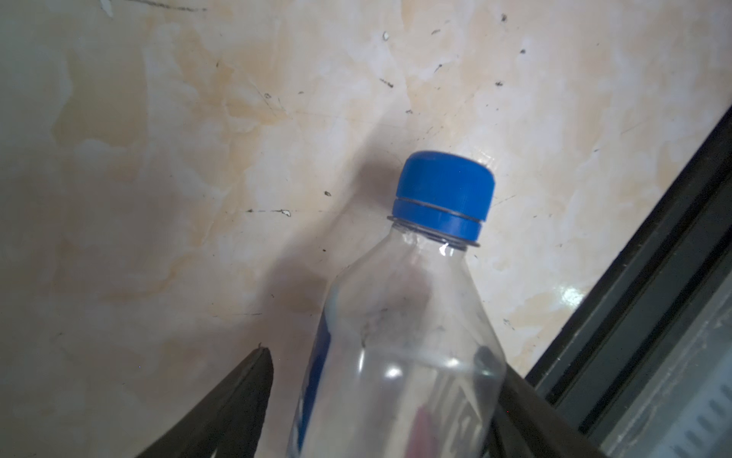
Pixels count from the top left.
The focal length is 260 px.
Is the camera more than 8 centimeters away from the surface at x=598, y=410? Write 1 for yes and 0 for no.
1

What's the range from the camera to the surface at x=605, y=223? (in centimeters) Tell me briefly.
The distance between the lens and the surface at x=605, y=223 is 13.2 centimeters.

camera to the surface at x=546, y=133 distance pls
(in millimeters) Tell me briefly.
The camera is separated from the surface at x=546, y=133 by 121 millimeters.

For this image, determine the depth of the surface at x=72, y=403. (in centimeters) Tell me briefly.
Looking through the camera, the surface at x=72, y=403 is about 10.3 centimeters away.

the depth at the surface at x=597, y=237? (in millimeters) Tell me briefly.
The camera sees the surface at x=597, y=237 at a depth of 132 millimeters.

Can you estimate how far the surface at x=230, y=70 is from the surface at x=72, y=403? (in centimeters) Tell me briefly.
Taking depth into account, the surface at x=72, y=403 and the surface at x=230, y=70 are 13.9 centimeters apart.

